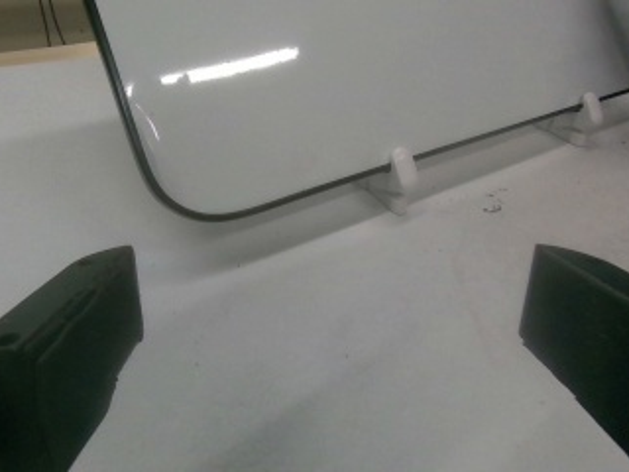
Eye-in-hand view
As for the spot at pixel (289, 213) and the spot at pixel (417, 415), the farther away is the spot at pixel (289, 213).
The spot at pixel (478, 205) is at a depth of 25cm.
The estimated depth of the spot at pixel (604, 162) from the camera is 30cm.
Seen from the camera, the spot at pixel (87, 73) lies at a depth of 32cm.
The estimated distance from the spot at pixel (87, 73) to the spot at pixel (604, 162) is 38cm.
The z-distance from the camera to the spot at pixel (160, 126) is 17cm.
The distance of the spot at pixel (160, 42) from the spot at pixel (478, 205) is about 19cm.
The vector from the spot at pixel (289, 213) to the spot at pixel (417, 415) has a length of 12cm.
